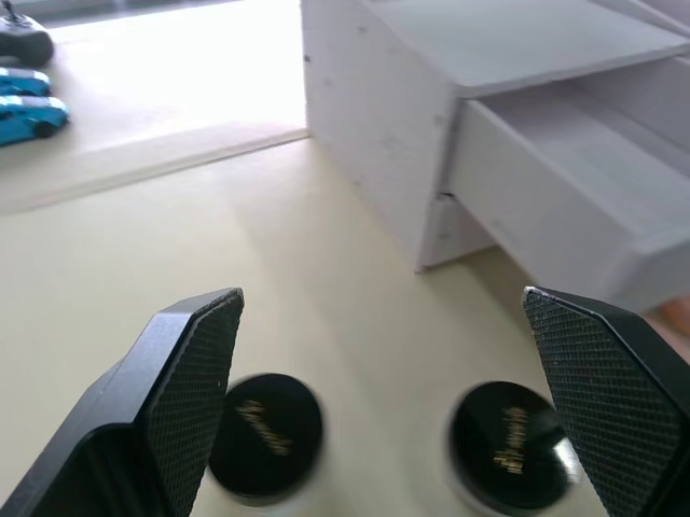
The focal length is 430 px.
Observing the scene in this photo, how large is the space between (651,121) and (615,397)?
23.9 cm

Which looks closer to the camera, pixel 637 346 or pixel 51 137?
pixel 637 346

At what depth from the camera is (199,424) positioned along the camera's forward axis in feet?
0.236

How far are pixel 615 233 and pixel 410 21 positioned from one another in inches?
6.50

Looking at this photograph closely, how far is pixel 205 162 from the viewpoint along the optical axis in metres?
0.354

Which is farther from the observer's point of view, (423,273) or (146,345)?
(423,273)

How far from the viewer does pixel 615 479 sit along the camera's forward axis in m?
0.068

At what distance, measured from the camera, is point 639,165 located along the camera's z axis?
22.6cm

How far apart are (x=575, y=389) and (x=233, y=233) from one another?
0.821 ft

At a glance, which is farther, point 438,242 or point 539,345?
point 438,242

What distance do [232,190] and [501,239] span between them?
21.1cm

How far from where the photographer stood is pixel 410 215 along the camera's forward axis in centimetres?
25.5

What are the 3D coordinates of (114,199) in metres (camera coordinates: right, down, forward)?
(-0.175, -0.044, 0.319)

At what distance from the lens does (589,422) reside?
7.6cm

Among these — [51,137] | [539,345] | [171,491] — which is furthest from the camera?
[51,137]

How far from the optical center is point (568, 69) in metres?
0.204

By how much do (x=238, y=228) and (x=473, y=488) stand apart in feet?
0.706

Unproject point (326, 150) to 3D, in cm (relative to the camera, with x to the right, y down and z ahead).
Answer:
(-1.6, -9.1, 35.7)

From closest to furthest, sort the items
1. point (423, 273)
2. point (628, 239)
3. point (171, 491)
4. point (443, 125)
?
point (171, 491)
point (628, 239)
point (443, 125)
point (423, 273)

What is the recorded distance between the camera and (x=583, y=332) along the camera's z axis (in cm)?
7.8

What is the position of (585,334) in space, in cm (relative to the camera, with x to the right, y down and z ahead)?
(4.4, 1.4, 7.7)

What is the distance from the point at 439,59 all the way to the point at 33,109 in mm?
349

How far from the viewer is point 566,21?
0.802ft
